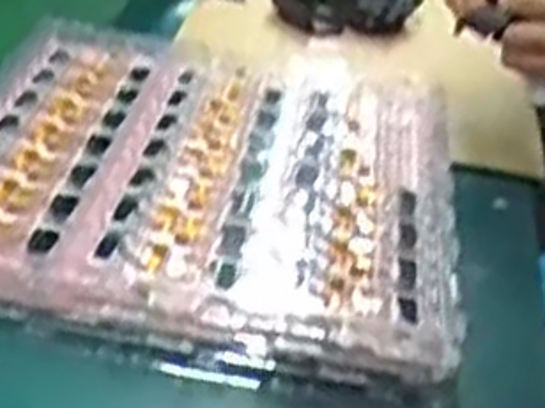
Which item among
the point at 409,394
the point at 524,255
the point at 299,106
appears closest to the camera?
the point at 409,394

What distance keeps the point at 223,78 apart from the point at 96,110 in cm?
12.0

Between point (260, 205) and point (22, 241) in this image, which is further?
point (260, 205)

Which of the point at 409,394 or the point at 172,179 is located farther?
the point at 172,179

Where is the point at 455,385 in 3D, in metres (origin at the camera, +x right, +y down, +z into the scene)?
(0.088, 0.088, 0.626)

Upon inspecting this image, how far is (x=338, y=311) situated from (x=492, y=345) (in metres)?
0.08

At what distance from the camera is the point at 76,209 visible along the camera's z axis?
0.69 meters

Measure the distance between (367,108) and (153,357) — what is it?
1.089 ft

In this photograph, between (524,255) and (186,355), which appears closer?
(186,355)

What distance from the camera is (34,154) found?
75.4cm

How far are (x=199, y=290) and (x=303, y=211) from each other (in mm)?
120

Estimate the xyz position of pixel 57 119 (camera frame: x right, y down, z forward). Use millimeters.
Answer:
(-136, -54, 806)

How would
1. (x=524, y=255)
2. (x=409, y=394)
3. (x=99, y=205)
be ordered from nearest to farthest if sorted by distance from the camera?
(x=409, y=394), (x=99, y=205), (x=524, y=255)

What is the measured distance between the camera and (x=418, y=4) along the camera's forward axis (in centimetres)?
120.6

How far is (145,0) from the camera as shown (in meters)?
1.14

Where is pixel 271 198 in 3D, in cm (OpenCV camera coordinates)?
(-0.1, -0.3, 73.3)

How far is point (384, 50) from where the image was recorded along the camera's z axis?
1.11 meters

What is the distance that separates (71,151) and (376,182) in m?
0.18

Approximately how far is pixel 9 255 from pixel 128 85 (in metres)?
0.26

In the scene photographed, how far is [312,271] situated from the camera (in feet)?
2.18

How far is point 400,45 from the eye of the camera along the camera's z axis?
1.16 metres

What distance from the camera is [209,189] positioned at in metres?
0.74

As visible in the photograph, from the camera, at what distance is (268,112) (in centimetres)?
85.3
